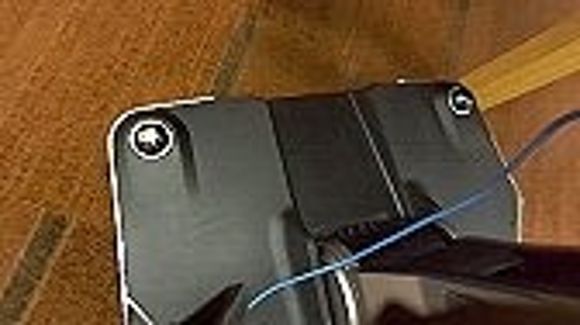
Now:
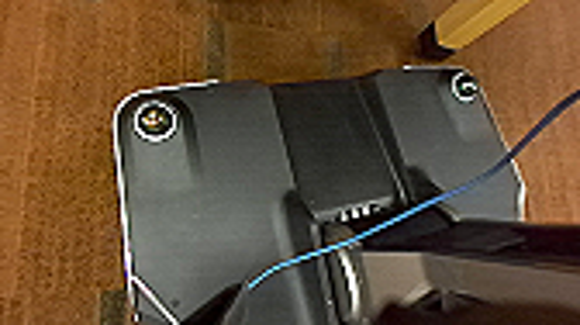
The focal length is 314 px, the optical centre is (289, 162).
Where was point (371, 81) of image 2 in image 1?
[367, 95]
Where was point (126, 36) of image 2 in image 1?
[166, 1]
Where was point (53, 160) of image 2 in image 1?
[58, 82]
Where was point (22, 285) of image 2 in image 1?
out of view
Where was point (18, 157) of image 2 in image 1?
[29, 69]
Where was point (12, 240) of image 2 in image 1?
out of view
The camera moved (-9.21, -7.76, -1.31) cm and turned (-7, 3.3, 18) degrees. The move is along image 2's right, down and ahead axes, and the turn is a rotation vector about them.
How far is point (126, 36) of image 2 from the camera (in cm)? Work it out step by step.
In image 1: (166, 1)
Lens distortion: small
Without the rotation = (166, 1) rotated by (7, -3.3, -18) degrees = (81, -1)
Parallax in x = 81 - 126 = -45 px
Pixels from centre = 81 - 289 = -208 px
Depth = (focal length × move right - pixels from centre × move ahead) / parallax = (314 × (-9.21) - (-208) × (-1.31)) / (-45) = (-2891.94 - 272.48) / (-45) = -3164.42 / (-45) = 70.3 cm
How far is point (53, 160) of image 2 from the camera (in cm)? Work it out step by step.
In image 1: (58, 82)
Lens distortion: small
Without the rotation = (58, 82) rotated by (7, -3.3, -18) degrees = (2, 121)
Parallax in x = 2 - 53 = -51 px
Pixels from centre = 2 - 289 = -287 px
Depth = (focal length × move right - pixels from centre × move ahead) / parallax = (314 × (-9.21) - (-287) × (-1.31)) / (-51) = (-2891.94 - 375.97) / (-51) = -3267.91 / (-51) = 64.1 cm
